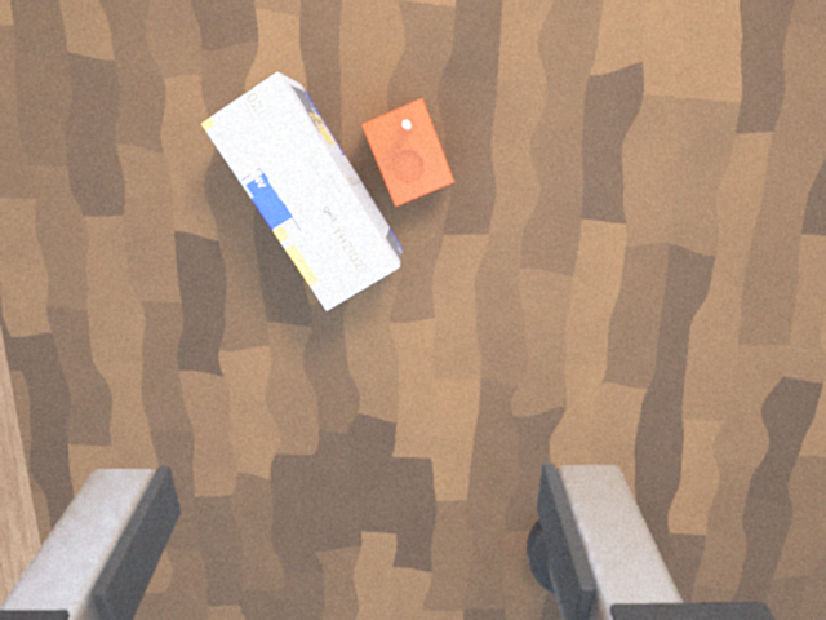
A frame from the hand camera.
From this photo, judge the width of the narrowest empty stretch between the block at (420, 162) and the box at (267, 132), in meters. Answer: about 0.017m
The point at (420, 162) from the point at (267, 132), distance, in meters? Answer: about 0.106m
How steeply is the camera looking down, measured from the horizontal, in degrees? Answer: about 74 deg
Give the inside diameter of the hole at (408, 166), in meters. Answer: about 0.023m
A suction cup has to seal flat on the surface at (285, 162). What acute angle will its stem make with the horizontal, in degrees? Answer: about 90 deg
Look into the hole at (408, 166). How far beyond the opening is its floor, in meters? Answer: about 0.004m
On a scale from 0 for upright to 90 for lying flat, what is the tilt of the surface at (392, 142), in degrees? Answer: about 90 deg
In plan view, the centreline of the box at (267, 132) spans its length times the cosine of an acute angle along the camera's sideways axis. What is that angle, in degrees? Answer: about 59 deg
